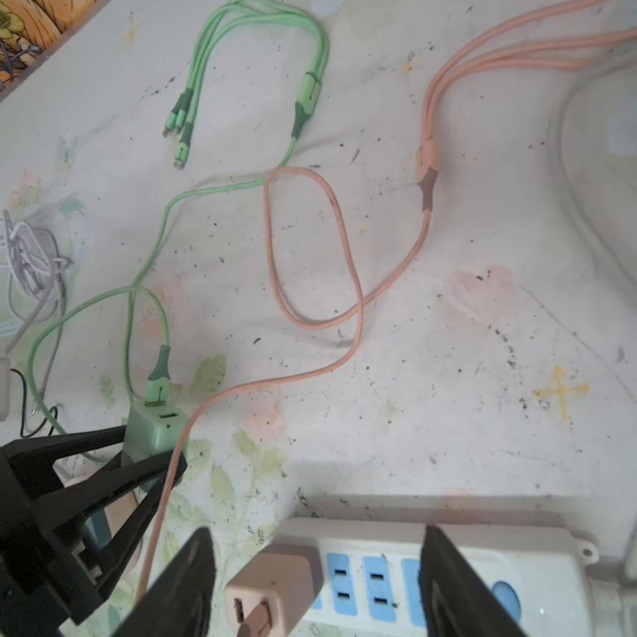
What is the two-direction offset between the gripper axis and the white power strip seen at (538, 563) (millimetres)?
right by 108 mm, down by 80 mm
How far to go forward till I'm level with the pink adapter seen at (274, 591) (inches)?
2.2 in
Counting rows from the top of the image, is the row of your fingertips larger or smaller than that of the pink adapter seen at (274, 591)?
smaller
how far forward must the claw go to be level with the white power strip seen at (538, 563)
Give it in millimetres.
48 mm
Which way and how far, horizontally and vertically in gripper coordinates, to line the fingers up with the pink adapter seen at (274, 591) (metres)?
left by 0.021 m, down by 0.111 m
